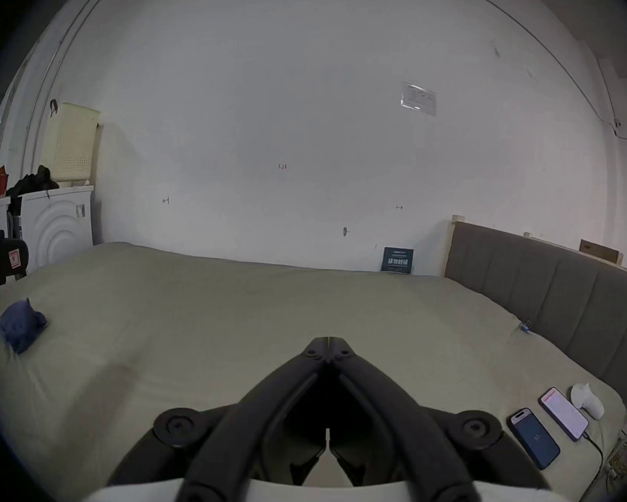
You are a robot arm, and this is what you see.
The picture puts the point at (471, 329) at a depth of 19.4 inches.
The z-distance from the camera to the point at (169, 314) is 19.1 inches.
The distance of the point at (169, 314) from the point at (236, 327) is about 7.8 inches.
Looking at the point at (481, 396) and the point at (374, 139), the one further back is the point at (374, 139).
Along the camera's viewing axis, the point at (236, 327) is 19.4 inches out.
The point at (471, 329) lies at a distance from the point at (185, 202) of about 52.4 inches.
